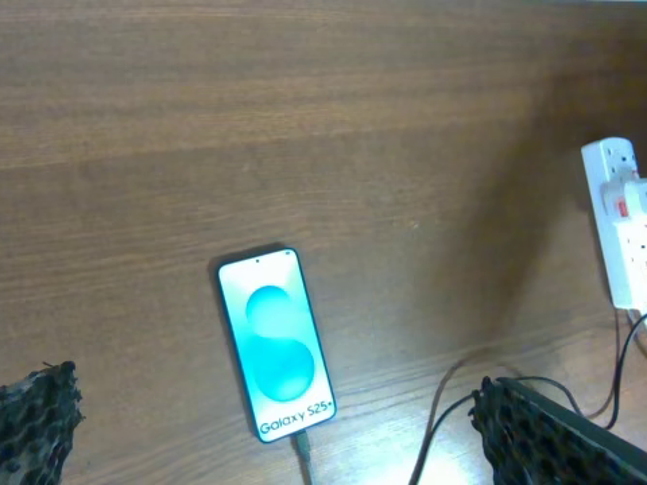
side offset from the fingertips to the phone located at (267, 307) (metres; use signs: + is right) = -0.015
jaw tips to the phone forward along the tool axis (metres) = 0.249
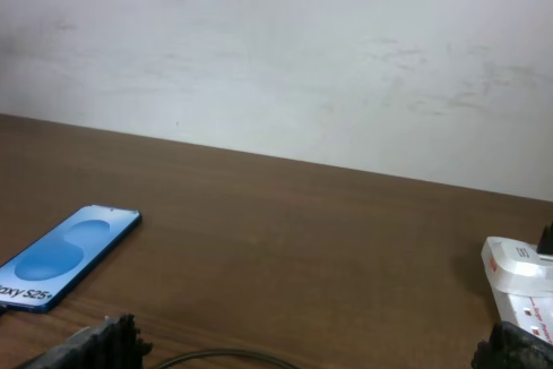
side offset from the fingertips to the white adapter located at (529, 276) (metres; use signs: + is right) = +0.194
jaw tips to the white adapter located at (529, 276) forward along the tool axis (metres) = 0.203
